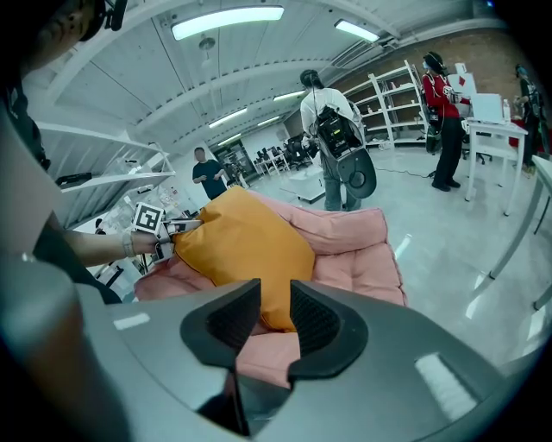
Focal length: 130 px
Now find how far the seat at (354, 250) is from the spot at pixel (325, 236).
about 15.5 cm
